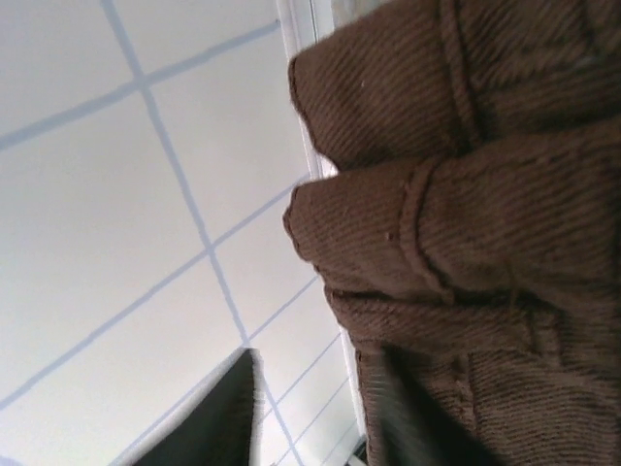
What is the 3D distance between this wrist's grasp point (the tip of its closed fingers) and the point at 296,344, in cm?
15.2

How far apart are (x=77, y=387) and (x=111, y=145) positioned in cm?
9.2

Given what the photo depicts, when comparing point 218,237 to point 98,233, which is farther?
point 218,237

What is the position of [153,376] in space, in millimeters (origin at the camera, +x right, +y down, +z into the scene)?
(-69, 62, 167)

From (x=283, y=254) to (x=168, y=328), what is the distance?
2.69 inches

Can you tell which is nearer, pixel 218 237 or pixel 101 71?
pixel 101 71

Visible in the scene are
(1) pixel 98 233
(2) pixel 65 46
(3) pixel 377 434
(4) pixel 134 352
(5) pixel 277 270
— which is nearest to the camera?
(3) pixel 377 434

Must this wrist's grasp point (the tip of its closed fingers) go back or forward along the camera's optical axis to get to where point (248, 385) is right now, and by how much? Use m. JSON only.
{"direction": "back", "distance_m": 0.022}

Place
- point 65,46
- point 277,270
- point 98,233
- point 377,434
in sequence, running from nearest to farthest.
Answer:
point 377,434 < point 65,46 < point 98,233 < point 277,270

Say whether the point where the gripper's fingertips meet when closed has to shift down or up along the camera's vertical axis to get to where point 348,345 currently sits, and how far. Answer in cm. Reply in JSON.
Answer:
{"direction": "down", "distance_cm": 5.2}

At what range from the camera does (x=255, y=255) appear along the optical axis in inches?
7.37

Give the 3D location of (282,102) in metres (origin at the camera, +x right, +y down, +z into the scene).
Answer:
(-0.012, -0.058, 0.165)

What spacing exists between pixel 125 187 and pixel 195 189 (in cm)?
2.7

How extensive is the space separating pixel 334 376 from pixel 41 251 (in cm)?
23.6

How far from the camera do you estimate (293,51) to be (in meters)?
0.156

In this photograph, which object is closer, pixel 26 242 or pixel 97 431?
pixel 26 242

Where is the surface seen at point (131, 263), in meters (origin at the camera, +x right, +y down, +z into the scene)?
(-0.066, 0.010, 0.140)

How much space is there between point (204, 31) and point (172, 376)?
0.145m

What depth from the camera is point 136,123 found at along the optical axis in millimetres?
124

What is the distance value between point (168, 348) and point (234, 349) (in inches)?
1.64

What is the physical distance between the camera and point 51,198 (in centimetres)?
11.3

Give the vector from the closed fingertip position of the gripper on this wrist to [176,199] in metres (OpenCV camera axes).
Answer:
(-0.052, -0.047, 0.049)

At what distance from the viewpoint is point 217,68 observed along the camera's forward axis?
0.451 ft

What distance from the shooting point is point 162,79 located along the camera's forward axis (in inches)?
4.91

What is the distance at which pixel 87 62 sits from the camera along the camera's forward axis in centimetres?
10.8

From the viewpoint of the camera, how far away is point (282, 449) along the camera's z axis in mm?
281

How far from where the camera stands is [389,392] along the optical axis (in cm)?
6.9
